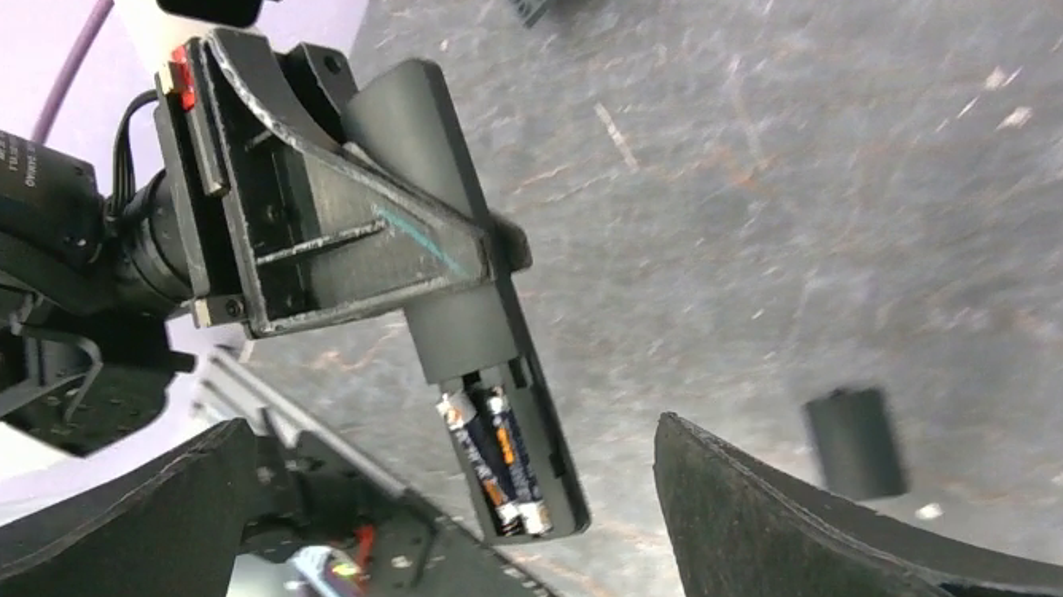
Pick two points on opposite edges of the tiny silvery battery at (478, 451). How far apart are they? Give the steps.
True size ≈ 4.4 cm
Edge pixels: (449, 395), (516, 524)
Size in the image = √((516 − 449)² + (524 − 395)²) = 145 px
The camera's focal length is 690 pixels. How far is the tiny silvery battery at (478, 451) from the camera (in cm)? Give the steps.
Depth = focal length × true size / size in the image = 690 × 4.4 / 145 = 20.9 cm
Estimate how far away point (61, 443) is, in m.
0.331
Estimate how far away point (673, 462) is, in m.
0.137
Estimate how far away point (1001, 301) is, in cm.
33.5
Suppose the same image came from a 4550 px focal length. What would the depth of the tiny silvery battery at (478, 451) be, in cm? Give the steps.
Depth = focal length × true size / size in the image = 4550 × 4.4 / 145 = 138.1 cm
